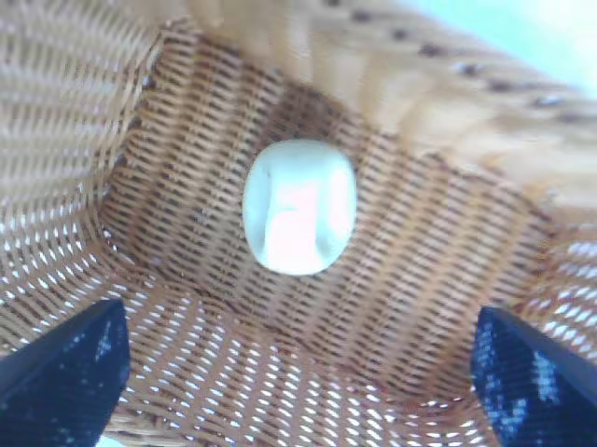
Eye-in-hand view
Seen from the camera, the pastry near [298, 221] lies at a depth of 206 mm.
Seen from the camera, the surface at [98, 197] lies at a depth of 250 mm.
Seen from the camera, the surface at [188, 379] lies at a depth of 218 mm.
